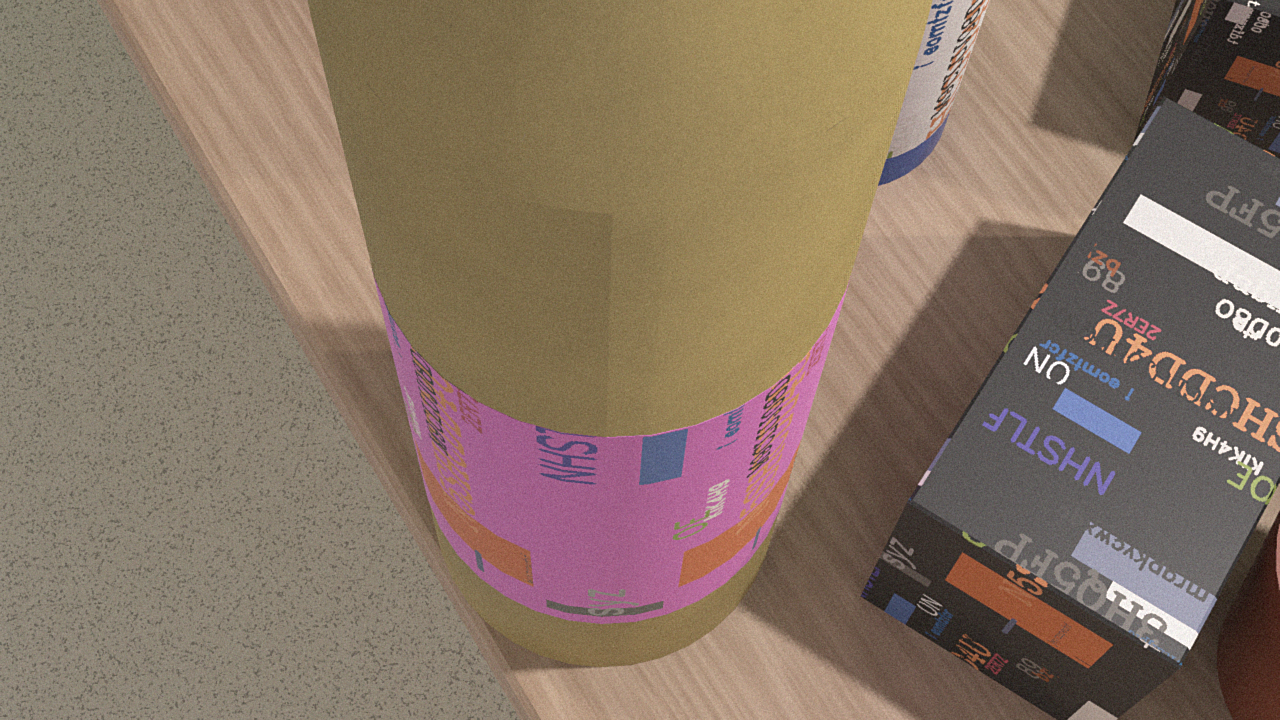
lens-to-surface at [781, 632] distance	0.441 m
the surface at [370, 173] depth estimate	0.250 m
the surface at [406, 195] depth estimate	0.243 m
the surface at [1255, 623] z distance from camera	0.394 m
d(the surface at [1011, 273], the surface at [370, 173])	0.274 m
